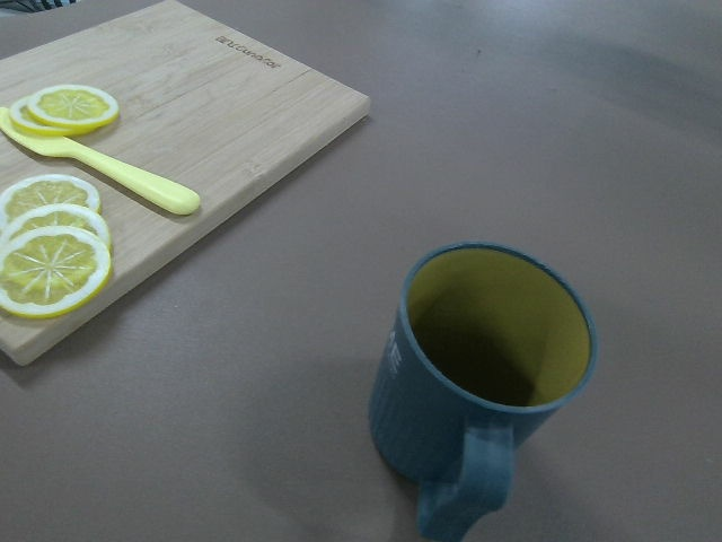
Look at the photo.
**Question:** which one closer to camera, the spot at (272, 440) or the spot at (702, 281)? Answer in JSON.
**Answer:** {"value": "spot at (272, 440)"}

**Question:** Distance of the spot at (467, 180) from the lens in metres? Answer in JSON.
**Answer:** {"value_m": 0.428}

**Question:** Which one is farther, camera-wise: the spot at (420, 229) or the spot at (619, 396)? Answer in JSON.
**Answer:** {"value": "spot at (420, 229)"}

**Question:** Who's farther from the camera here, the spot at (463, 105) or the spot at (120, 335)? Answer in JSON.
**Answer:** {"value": "spot at (463, 105)"}

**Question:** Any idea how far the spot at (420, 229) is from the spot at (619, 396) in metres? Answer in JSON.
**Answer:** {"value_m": 0.168}

